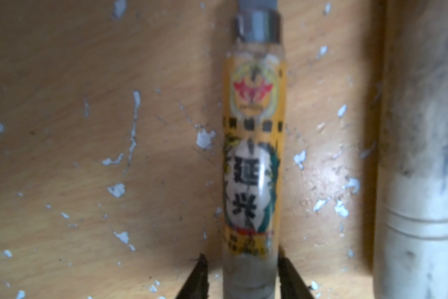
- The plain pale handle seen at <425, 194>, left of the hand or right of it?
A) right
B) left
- A) right
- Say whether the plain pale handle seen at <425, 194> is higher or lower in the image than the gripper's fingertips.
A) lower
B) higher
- B) higher
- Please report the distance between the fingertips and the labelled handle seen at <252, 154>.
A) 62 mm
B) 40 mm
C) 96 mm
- A) 62 mm
